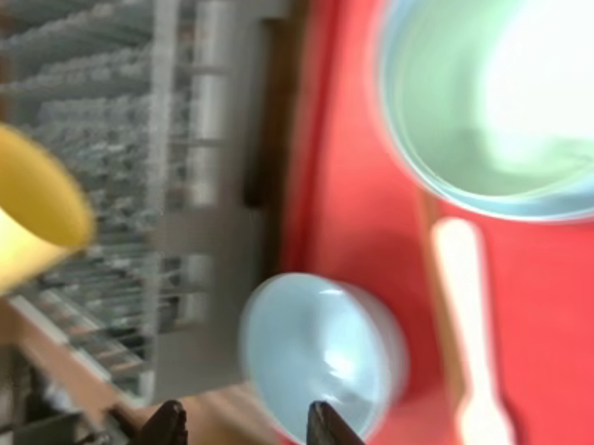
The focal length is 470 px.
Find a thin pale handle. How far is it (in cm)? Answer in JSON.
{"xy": [457, 236], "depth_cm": 27.1}
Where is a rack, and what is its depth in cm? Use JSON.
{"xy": [120, 71], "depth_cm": 49.7}
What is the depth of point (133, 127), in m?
0.50
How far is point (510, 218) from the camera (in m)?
0.25
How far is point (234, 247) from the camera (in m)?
0.39
